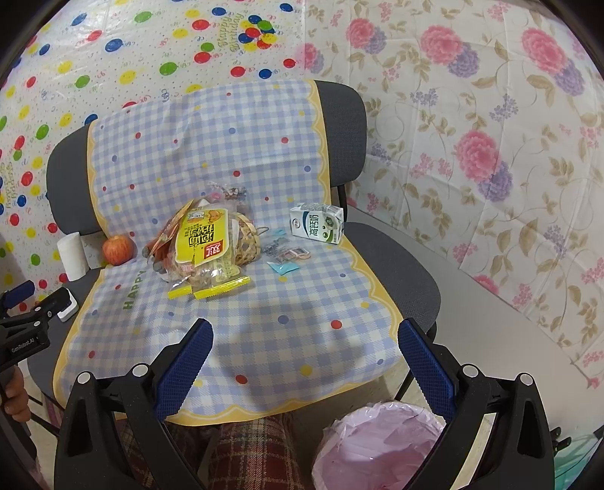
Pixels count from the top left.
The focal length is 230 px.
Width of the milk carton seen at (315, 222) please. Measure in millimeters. 77
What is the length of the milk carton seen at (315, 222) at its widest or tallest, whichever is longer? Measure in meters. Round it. 0.11
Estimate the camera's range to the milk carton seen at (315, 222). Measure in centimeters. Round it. 48
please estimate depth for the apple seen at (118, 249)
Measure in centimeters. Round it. 40
